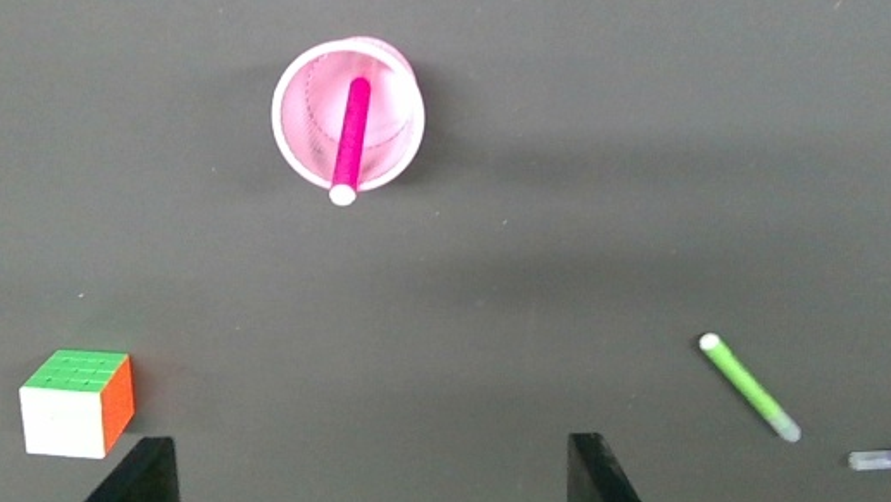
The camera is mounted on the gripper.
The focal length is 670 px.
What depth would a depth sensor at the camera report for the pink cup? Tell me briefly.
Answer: 47.2 centimetres or so.
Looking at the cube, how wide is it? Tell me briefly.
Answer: About 8.5 centimetres.
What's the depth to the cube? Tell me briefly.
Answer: I'd say 50.6 centimetres.
